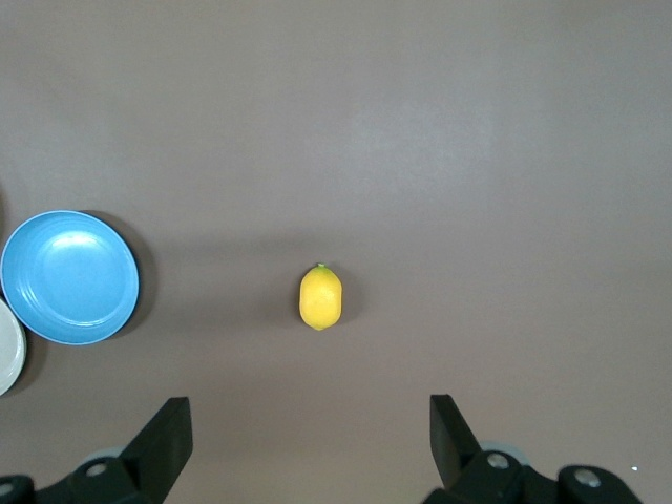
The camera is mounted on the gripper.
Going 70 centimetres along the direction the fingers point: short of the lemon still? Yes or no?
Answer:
No.
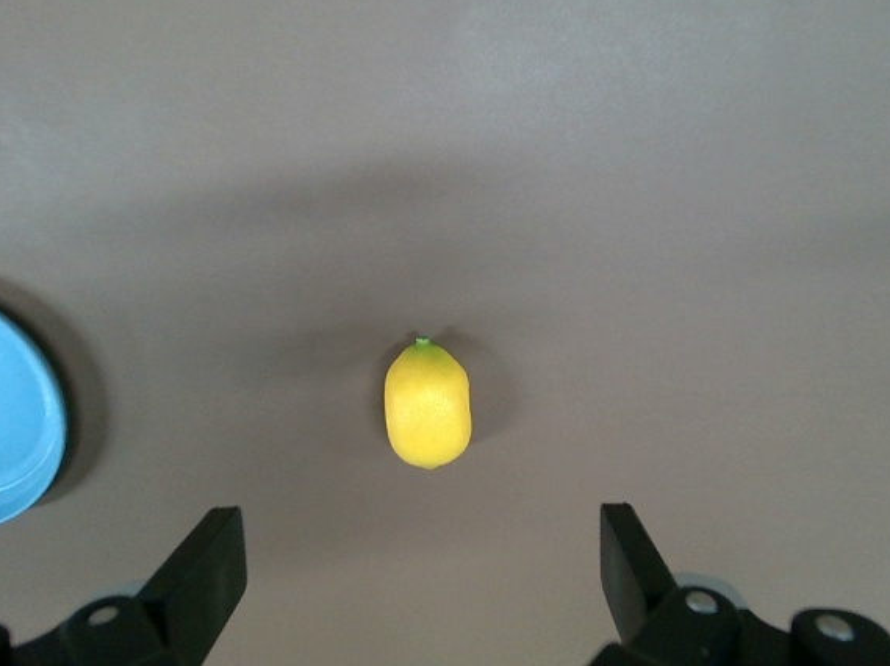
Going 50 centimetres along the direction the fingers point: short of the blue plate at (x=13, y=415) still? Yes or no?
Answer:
No.
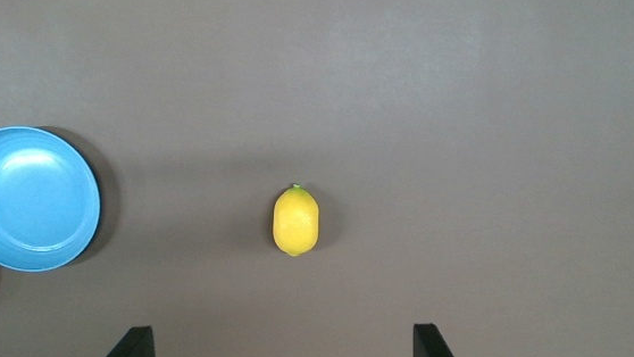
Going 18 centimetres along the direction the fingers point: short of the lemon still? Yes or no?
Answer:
Yes.
